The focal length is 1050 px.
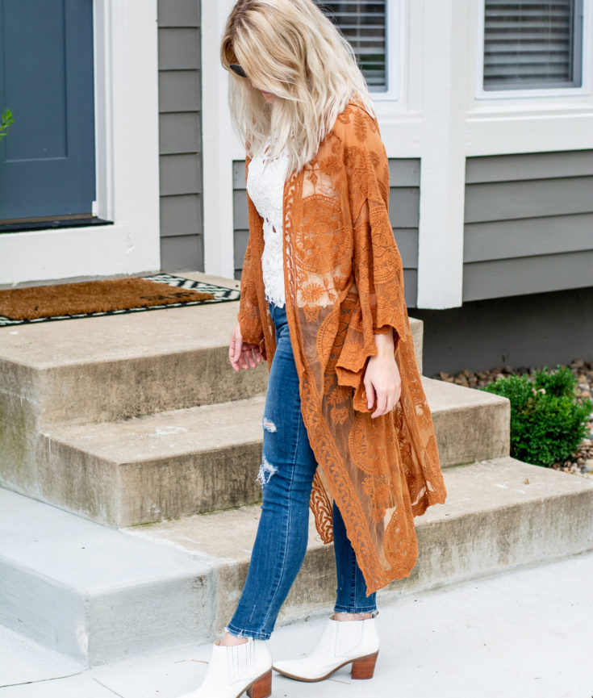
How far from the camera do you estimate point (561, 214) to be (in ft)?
18.4

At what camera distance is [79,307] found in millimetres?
4277

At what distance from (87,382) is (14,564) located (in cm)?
77

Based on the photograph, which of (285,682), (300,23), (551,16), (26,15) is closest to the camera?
(300,23)

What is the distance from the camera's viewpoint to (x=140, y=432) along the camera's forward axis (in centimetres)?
342

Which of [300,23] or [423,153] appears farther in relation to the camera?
[423,153]

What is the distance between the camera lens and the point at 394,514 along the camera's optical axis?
8.21 ft

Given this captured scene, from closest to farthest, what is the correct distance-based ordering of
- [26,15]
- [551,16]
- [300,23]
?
1. [300,23]
2. [26,15]
3. [551,16]

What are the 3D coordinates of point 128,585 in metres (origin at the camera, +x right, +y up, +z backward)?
(-0.43, -0.61, -2.72)

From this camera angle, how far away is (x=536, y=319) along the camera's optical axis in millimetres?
6078

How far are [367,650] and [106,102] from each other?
9.78 feet

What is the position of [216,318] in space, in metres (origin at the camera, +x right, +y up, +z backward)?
(-0.32, 0.12, -4.19)

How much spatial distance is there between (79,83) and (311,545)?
2.72 meters

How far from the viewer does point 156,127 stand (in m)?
4.80

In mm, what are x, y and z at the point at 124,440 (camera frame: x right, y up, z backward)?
(-541, -287, -3316)

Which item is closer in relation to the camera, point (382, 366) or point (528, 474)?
point (382, 366)

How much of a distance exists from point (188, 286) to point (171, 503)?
5.68 ft

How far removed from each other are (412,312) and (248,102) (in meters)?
3.40

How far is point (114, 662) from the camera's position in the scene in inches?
107

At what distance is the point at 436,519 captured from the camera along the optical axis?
3.28m

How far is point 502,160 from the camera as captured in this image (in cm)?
533

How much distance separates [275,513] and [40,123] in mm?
2948

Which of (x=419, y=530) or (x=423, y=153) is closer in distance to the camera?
(x=419, y=530)
